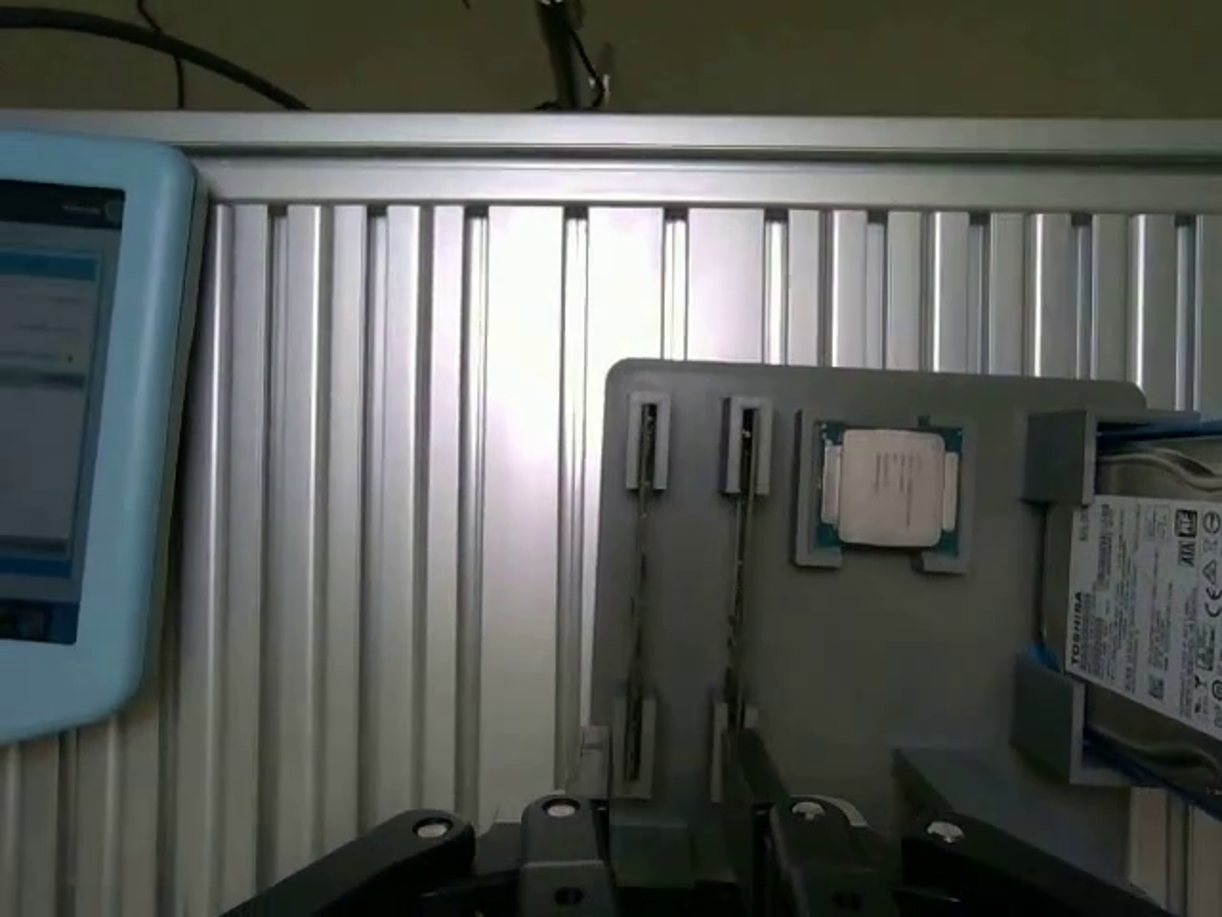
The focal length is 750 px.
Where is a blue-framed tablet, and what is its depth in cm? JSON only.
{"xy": [58, 421], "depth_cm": 26.8}
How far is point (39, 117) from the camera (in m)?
0.30
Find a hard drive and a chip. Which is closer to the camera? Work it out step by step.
Hard drive: at (1156, 614), depth: about 21.8 cm
Chip: at (890, 488), depth: about 27.3 cm
Comparison: 21.8 < 27.3
Answer: hard drive
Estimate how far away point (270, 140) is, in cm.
29.9
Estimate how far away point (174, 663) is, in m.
0.30
